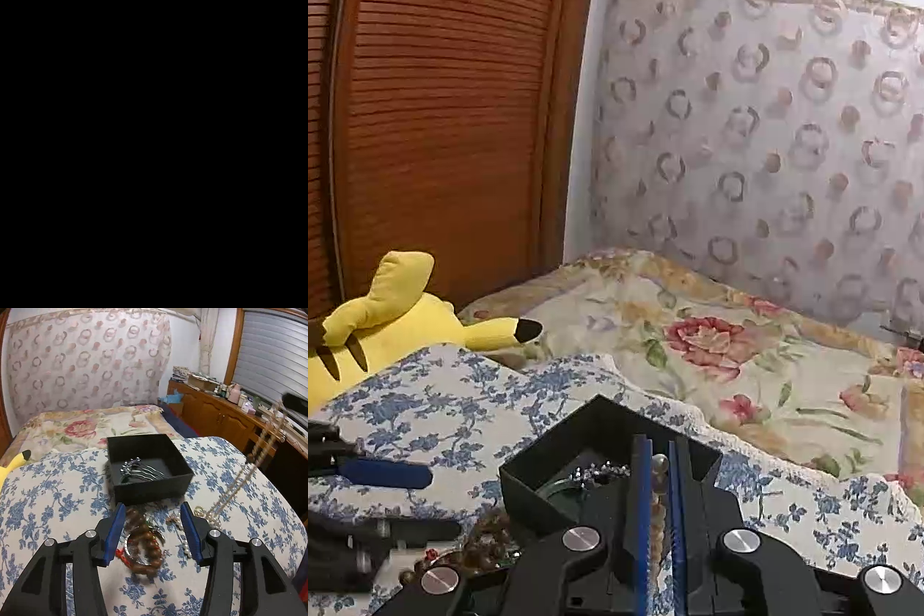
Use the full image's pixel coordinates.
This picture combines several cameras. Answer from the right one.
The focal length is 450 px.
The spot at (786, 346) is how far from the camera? 1.22 m
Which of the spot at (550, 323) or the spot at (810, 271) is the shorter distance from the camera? The spot at (550, 323)
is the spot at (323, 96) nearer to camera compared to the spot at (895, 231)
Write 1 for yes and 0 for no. 1
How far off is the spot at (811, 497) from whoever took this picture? 0.37 m
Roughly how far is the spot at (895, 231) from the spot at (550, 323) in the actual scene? 1.58 m
